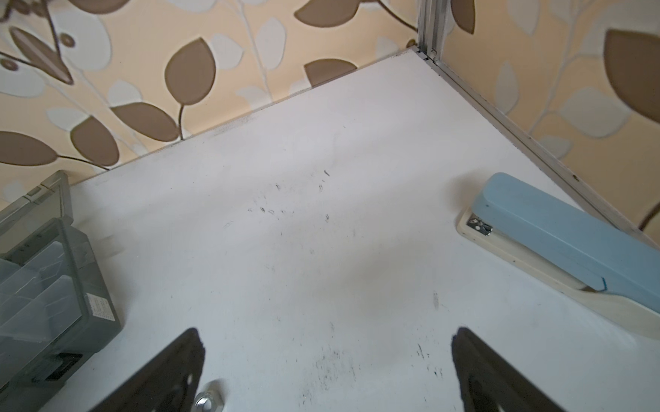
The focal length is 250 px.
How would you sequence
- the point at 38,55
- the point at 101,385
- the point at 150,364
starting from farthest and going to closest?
the point at 38,55, the point at 101,385, the point at 150,364

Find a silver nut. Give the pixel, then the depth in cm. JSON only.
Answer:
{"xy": [207, 408], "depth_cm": 23.2}

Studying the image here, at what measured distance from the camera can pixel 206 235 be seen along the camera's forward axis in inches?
13.36

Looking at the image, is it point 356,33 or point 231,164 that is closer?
point 231,164

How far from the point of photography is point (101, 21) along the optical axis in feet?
1.138

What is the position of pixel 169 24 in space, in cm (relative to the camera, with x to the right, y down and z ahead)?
(-24.5, -25.8, 37.1)

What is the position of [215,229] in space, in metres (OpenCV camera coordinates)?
(-0.157, 0.030, 0.342)

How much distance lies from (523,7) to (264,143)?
1.304ft

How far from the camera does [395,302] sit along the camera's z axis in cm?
24.9

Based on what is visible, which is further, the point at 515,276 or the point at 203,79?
the point at 203,79

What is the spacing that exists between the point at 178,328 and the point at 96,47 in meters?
0.402

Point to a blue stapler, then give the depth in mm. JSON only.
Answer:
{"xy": [582, 252], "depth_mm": 189}

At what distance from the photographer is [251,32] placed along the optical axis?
1.344ft

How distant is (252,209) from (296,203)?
0.211 ft

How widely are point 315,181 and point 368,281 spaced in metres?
0.148

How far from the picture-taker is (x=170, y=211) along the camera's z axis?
0.379 meters

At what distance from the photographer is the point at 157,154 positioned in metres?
0.467

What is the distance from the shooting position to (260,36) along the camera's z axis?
417 millimetres

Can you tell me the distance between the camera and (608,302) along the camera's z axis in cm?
20.2
